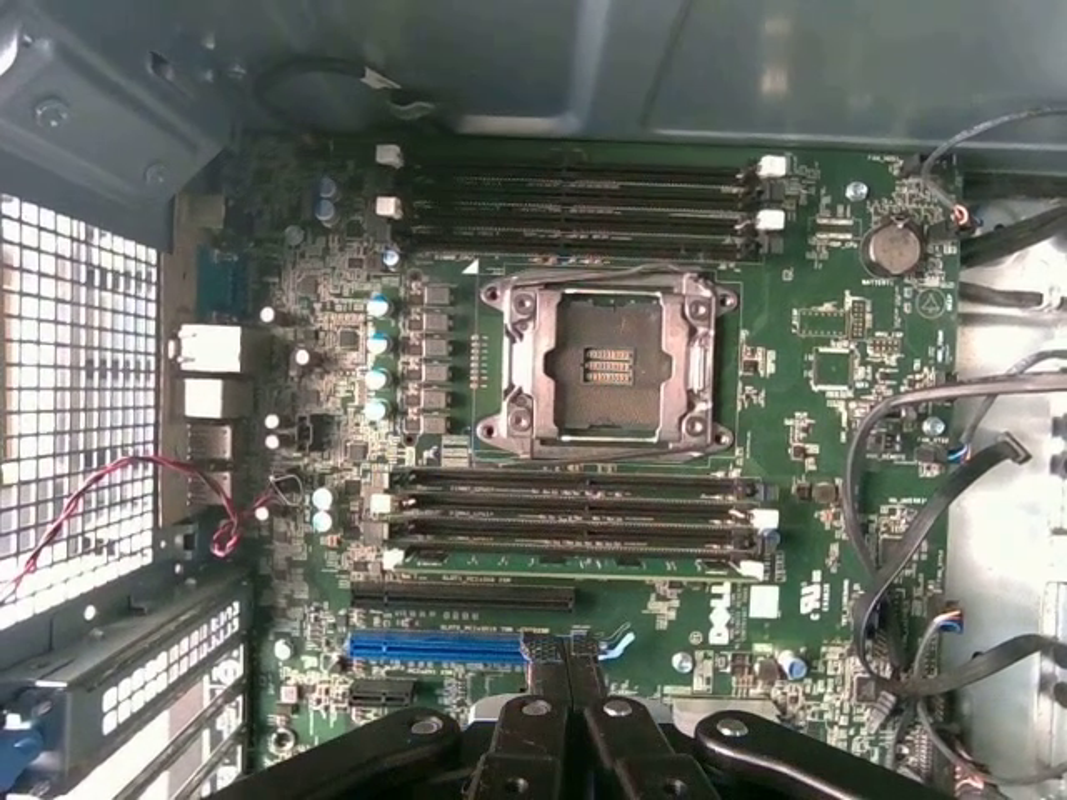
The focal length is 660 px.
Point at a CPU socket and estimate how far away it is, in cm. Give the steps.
Location: (609, 350)
Endpoints: (504, 362), (714, 362)
Size in pixels = 714 − 504 = 210 px
True size ≈ 8.5 cm
Distance from the camera = focal length × true size ÷ size in pixels = 660 × 8.5 ÷ 210 = 26.7 cm
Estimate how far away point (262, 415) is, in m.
0.27
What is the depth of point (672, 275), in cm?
26.7
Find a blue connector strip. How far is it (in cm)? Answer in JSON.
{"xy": [372, 645], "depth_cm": 26.5}
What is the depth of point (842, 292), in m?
0.27
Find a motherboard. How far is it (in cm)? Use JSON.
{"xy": [569, 379], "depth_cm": 26.8}
